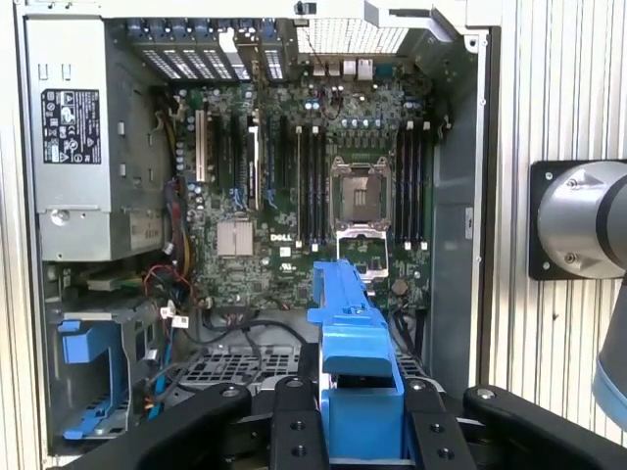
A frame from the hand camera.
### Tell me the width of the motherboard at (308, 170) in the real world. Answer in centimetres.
30.8 cm

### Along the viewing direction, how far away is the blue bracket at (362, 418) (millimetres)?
105 mm

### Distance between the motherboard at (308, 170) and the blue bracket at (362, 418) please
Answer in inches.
16.0 in

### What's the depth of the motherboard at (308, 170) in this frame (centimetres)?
48.8 cm

